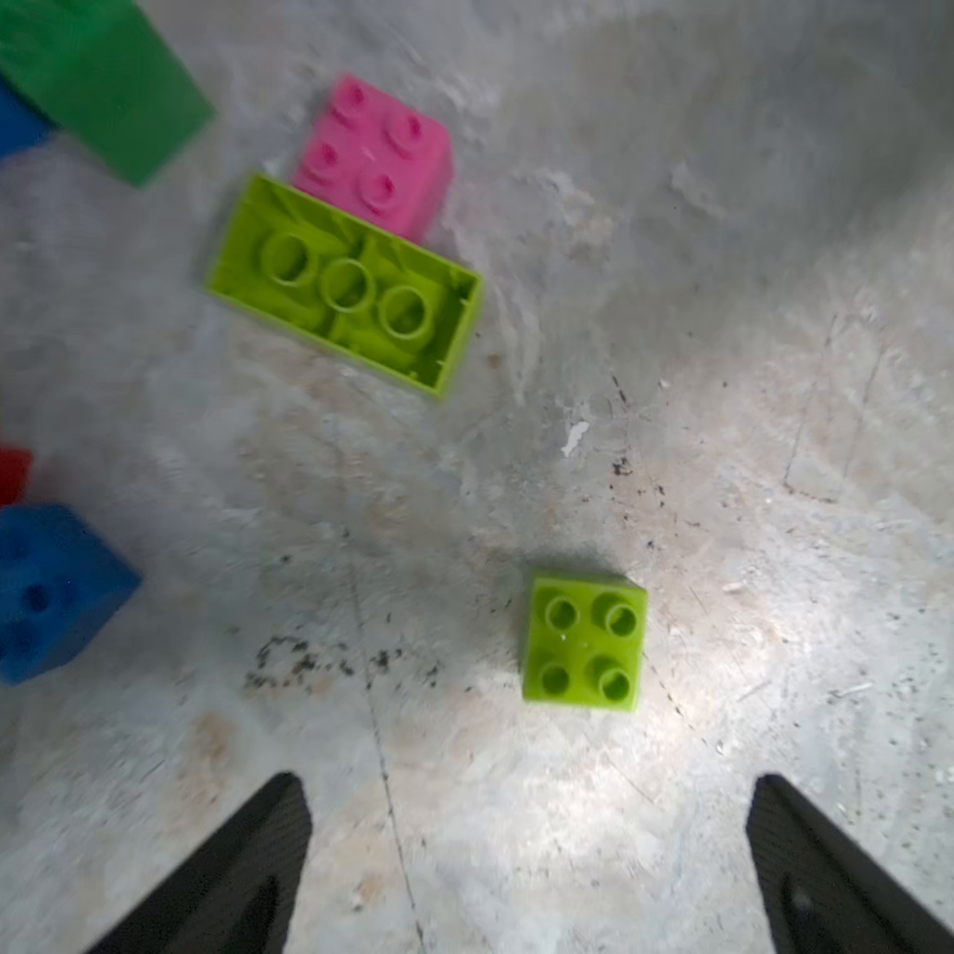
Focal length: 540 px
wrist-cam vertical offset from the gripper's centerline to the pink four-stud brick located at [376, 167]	95 mm up
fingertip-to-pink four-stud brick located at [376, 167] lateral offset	42 mm left
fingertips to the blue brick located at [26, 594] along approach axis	48 mm
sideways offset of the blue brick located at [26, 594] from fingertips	129 mm left
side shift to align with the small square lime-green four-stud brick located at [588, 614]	16 mm right
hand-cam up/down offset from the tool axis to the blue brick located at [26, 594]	3 mm up
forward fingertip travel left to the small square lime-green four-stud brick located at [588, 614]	53 mm
